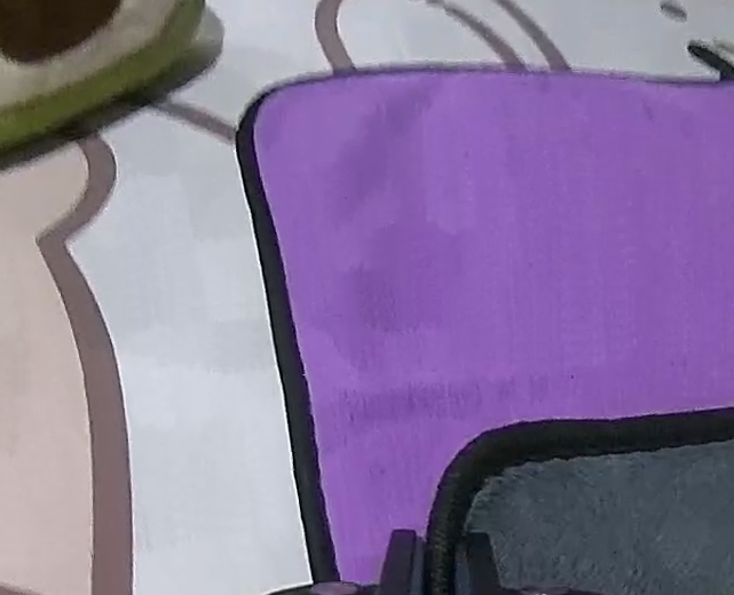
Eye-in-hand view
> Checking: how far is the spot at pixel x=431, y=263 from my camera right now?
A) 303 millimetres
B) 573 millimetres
A) 303 millimetres
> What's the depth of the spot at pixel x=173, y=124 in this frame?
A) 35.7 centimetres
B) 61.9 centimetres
A) 35.7 centimetres
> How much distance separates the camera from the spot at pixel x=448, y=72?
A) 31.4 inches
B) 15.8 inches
B) 15.8 inches
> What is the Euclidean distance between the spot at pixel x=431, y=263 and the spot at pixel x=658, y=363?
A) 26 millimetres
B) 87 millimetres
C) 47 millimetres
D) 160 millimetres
B) 87 millimetres
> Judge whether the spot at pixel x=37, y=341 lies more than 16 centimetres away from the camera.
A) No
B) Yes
B) Yes
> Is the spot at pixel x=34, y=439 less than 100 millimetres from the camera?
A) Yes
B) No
B) No
